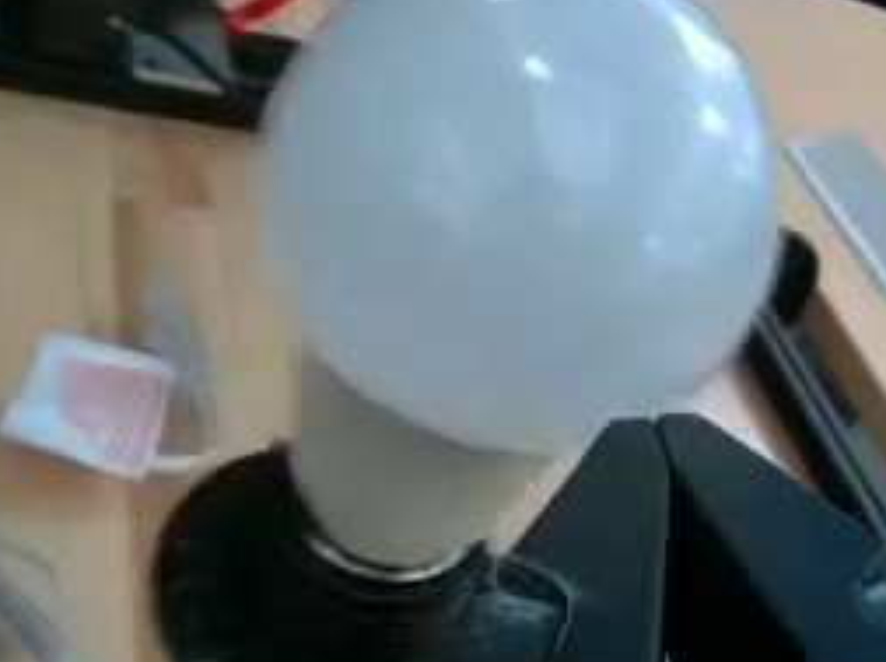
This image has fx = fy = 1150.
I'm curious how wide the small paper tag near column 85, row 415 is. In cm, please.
4.9cm

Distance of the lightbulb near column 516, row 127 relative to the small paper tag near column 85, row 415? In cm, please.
36.2cm

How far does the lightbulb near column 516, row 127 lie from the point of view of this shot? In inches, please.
4.1in

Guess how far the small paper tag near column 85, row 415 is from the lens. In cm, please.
41.4cm

